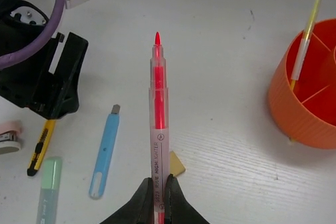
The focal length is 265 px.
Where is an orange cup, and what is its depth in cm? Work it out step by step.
Location: (310, 120)
Edge pixels: (325, 20), (325, 148)
Size in the image = 148 - 20 = 128 px
Real size ~ 15.5 cm
Distance = focal length * real size / size in the image = 265 * 15.5 / 128 = 32.1 cm
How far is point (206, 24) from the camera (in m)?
0.438
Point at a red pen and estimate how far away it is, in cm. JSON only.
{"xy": [157, 114], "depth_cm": 13.4}
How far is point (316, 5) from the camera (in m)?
0.299
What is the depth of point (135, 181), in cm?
36.9
